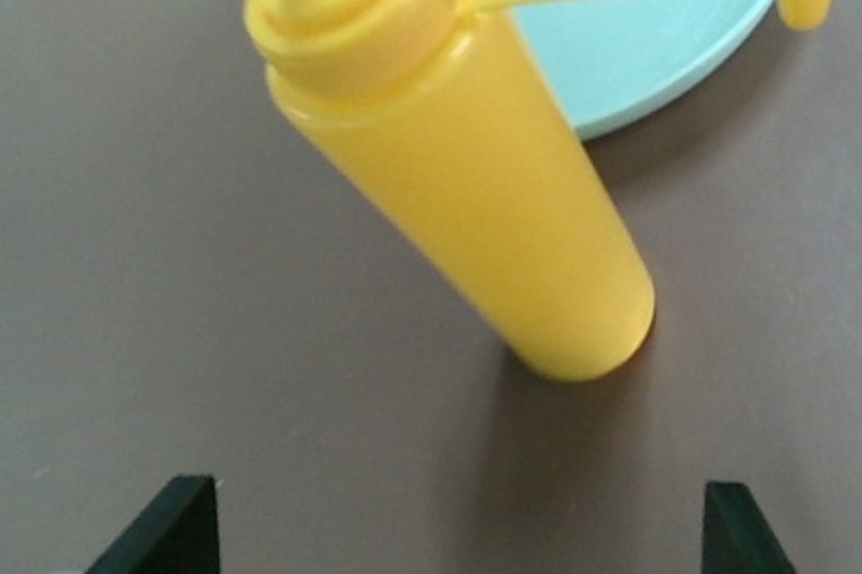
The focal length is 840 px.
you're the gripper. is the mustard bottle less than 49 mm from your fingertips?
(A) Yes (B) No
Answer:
B
